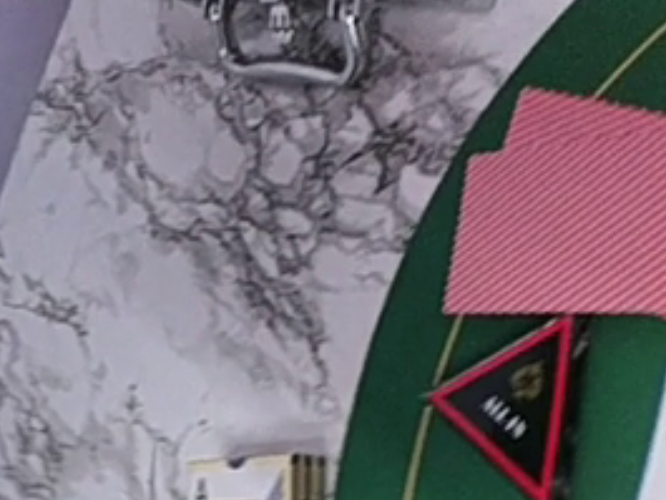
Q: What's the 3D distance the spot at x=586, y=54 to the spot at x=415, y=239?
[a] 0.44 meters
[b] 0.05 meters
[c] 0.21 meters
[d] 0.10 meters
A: d
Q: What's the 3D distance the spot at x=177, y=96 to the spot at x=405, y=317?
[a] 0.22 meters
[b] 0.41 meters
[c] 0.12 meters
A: a
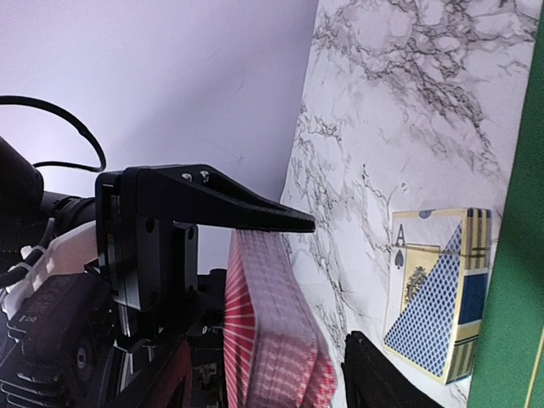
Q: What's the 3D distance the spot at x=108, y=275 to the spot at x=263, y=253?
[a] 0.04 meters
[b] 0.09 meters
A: b
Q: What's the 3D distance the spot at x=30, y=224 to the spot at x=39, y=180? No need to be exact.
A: 0.03 meters
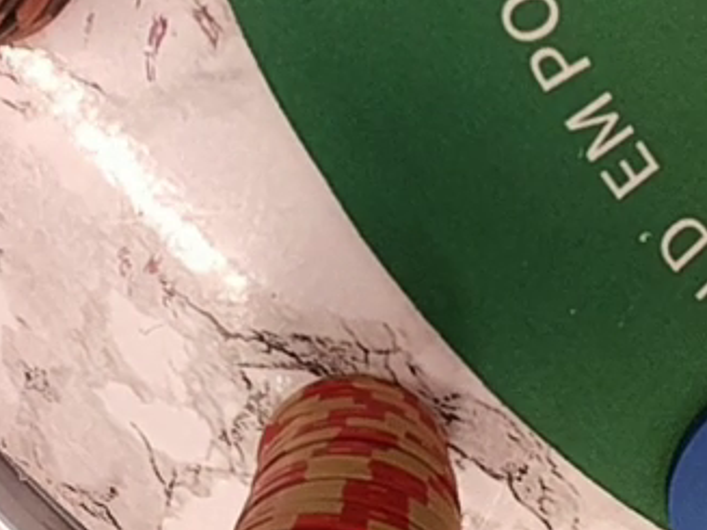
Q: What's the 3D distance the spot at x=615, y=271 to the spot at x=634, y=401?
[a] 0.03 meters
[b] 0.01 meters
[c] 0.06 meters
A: a
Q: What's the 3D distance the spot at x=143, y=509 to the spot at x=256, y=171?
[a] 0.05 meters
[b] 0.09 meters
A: b
